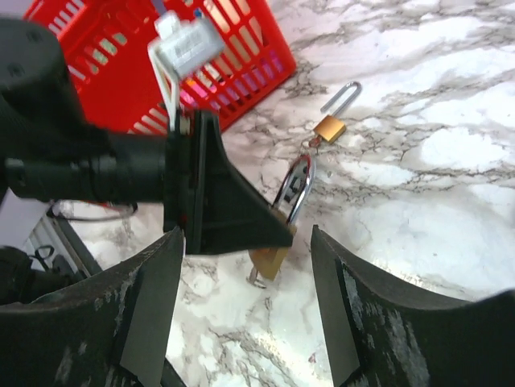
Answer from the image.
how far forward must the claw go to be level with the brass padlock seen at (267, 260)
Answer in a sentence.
Ignoring sideways offset, the brass padlock seen at (267, 260) is ahead of the fingertips along the gripper's axis by 1.9 inches.

